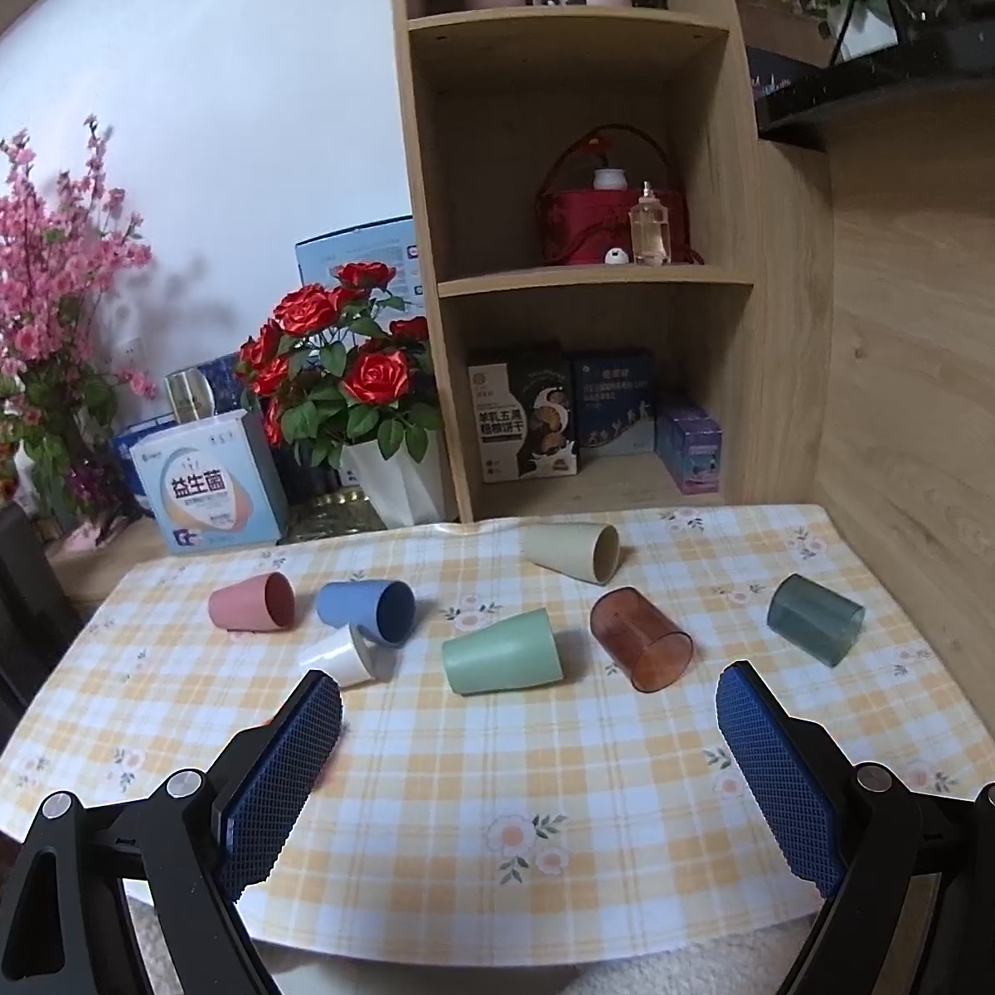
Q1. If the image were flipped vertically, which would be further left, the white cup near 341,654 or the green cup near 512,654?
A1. The white cup

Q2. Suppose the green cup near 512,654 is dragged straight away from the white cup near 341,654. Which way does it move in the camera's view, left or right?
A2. Right

